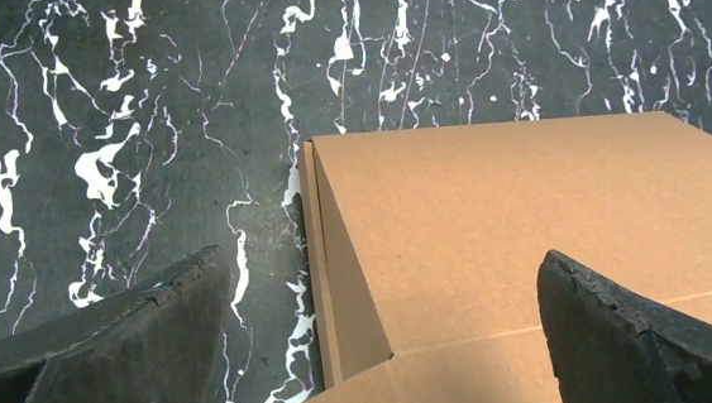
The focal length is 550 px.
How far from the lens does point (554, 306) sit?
0.436 ft

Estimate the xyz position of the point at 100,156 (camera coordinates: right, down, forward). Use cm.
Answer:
(-16.5, -3.0, 36.5)

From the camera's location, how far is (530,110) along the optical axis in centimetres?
42.5

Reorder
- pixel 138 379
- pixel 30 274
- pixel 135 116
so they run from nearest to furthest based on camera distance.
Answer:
pixel 138 379, pixel 30 274, pixel 135 116

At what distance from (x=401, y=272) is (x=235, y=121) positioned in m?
0.215

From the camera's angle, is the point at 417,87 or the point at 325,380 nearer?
the point at 325,380

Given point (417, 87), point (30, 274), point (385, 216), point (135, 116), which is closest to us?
point (385, 216)

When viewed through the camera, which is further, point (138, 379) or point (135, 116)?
point (135, 116)

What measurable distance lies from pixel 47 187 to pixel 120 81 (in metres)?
0.083

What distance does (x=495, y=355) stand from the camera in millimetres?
174

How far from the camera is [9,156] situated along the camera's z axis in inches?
14.01

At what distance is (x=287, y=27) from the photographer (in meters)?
0.401

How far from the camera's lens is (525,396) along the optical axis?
0.522 ft

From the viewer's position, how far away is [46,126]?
362mm

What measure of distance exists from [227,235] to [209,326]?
9.51 inches

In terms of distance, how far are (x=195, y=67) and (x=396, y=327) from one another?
0.892 feet

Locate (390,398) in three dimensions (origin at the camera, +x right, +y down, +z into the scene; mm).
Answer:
(10, 58, 162)

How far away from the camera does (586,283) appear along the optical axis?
0.370 feet

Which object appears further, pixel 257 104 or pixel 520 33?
pixel 520 33

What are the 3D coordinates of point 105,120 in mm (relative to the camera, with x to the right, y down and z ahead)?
(-164, -53, 369)

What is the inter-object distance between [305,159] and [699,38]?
381 millimetres

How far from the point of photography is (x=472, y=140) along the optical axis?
1.077ft

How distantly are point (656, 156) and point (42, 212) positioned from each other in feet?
1.236
